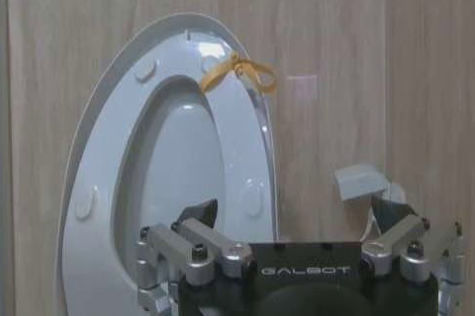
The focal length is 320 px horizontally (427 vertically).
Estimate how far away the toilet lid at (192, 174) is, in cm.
58.9
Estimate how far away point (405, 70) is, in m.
0.745
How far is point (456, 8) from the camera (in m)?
0.519
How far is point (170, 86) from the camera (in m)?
0.640
